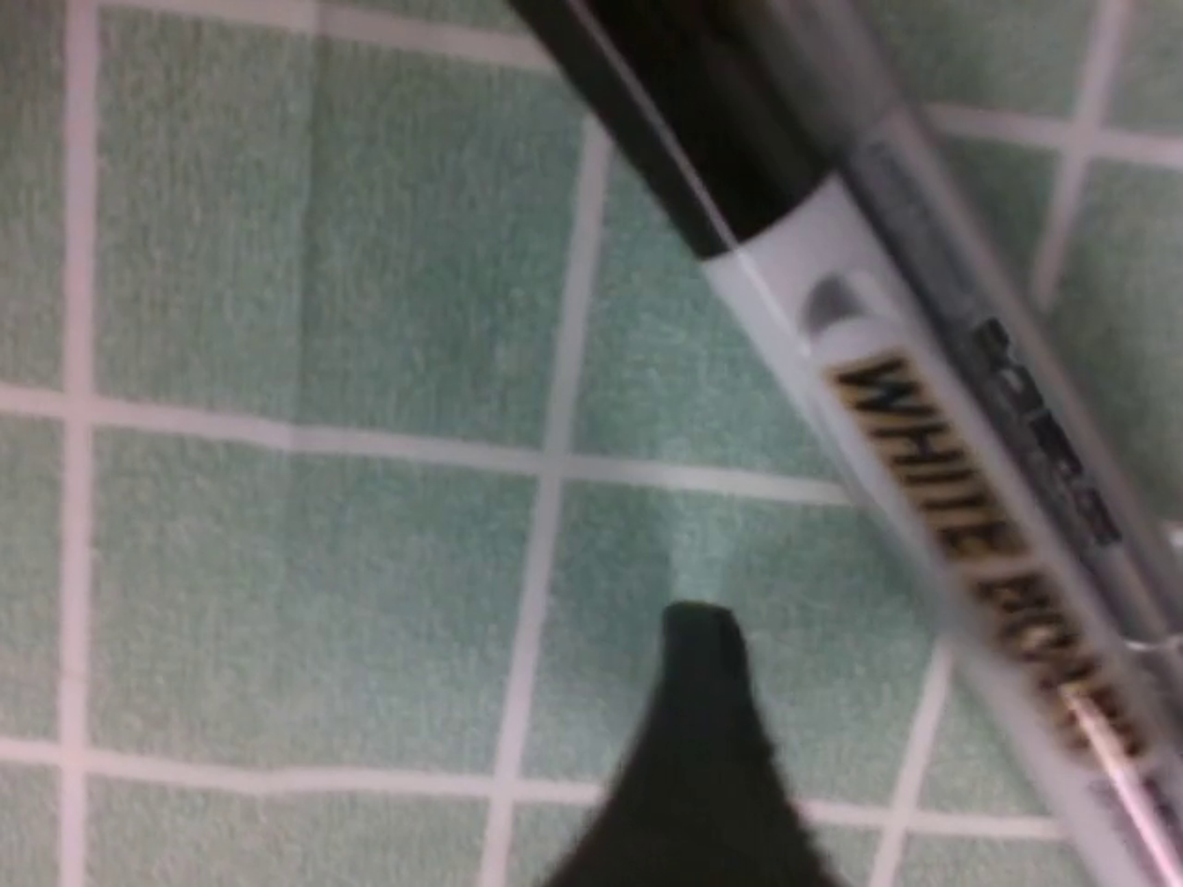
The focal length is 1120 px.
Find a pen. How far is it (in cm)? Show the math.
Location: (762, 115)
Edges: (831, 452), (1033, 318)
Size in the image = √((1033 - 831)² + (452 - 318)²) = 242 px
Real size ≈ 2.1 cm
Depth = focal length · real size / size in the image = 1120 · 2.1 / 242 = 9.7 cm
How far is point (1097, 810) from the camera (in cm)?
11.7
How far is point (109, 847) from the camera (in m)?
0.121
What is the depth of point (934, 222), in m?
0.097
